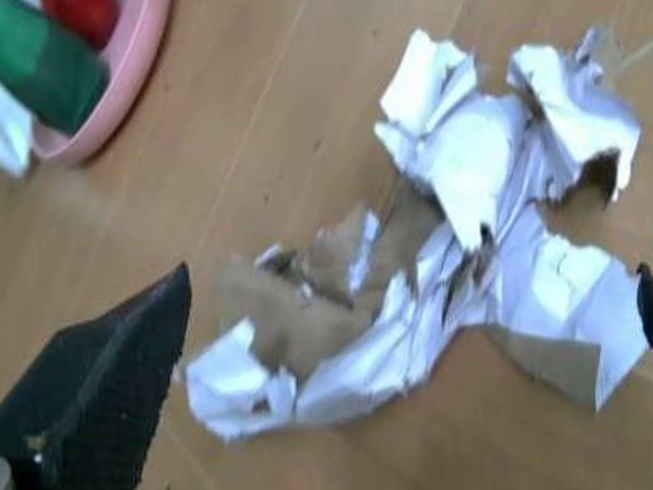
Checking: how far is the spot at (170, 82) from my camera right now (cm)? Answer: 47.9cm
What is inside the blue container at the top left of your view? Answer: The container is pink, not blue; it holds green and red items.
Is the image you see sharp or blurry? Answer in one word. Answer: Blurry
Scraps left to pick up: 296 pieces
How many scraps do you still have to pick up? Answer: 296 pieces
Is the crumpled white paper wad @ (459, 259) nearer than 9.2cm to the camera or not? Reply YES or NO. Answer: NO
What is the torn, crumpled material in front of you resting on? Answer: A wooden surface
